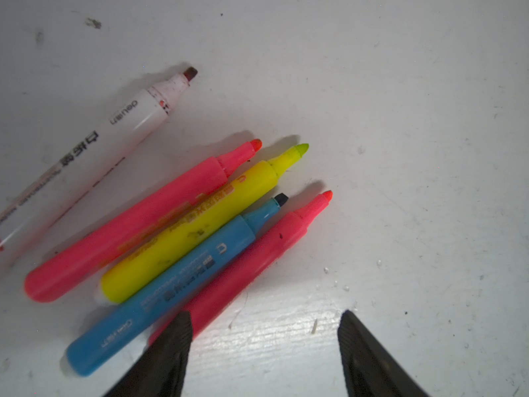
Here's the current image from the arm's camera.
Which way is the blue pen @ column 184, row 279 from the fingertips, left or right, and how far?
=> left: 3.6 cm
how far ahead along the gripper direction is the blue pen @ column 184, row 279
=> about 1.7 cm
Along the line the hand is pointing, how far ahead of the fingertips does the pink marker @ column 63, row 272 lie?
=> about 1.0 cm
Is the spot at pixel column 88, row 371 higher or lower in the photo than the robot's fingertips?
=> lower
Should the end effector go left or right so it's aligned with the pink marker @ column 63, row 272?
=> left
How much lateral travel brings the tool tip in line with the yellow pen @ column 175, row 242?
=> left: 4.0 cm
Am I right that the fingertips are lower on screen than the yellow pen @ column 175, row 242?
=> yes
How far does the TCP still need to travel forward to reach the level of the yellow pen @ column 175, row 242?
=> about 2.3 cm
